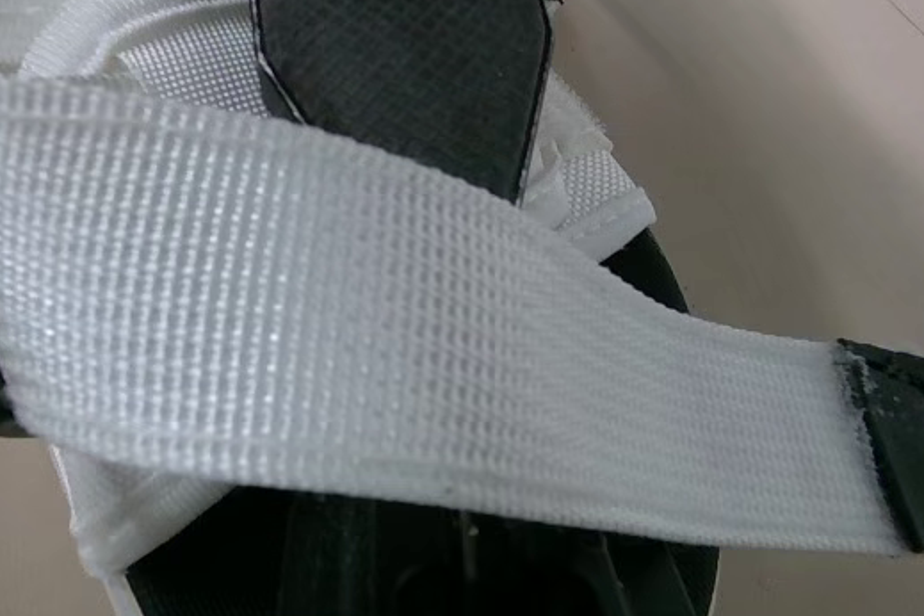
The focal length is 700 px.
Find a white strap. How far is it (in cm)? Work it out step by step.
Position in the image: (232, 298)
Endpoints: (404, 499), (458, 182)
Size in the image = √((458 - 404)² + (499 - 182)²) = 322 px
True size ≈ 2.5 cm
Depth = focal length × true size / size in the image = 700 × 2.5 / 322 = 5.4 cm
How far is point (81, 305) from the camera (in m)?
0.051
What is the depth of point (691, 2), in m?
0.183
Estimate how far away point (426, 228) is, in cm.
5.4
